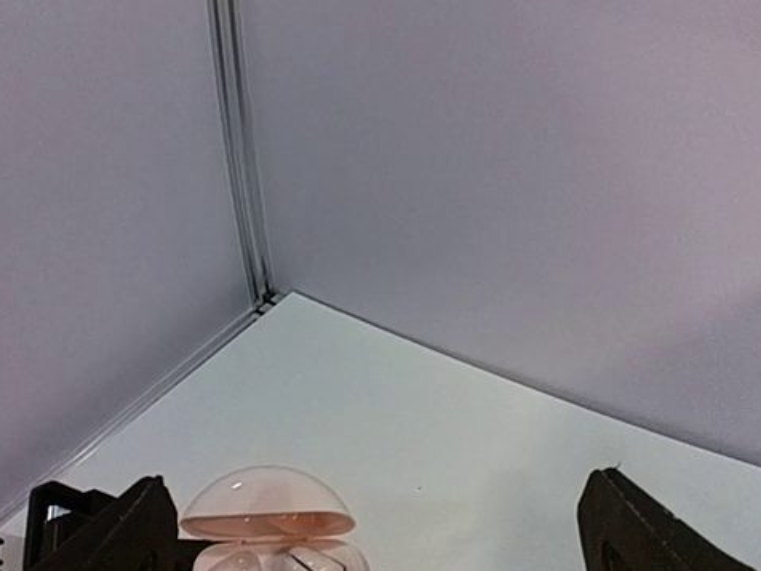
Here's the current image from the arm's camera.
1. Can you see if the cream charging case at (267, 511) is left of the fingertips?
Yes.
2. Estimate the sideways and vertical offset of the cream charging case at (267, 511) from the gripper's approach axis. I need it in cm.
Left by 2.7 centimeters; down by 2.8 centimeters.
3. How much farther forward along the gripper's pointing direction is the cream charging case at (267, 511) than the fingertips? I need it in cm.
Approx. 1.9 centimeters.
